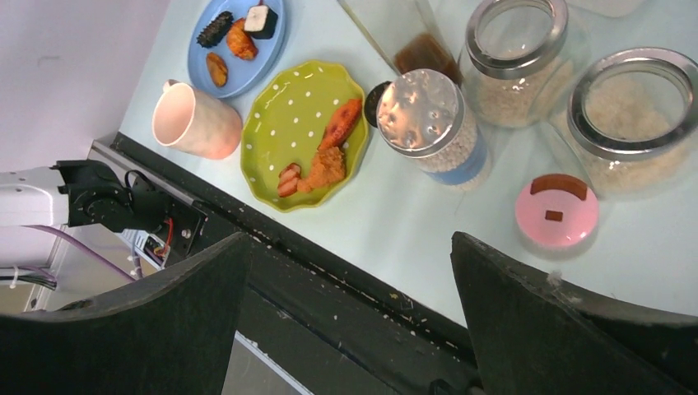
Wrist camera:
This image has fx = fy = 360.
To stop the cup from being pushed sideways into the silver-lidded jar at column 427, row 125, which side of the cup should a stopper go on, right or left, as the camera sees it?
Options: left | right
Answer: right
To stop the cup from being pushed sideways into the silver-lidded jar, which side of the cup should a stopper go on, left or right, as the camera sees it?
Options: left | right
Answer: right
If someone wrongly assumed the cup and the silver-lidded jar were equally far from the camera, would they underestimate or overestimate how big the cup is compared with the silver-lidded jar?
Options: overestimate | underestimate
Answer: underestimate
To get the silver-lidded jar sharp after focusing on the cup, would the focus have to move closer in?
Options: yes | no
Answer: yes
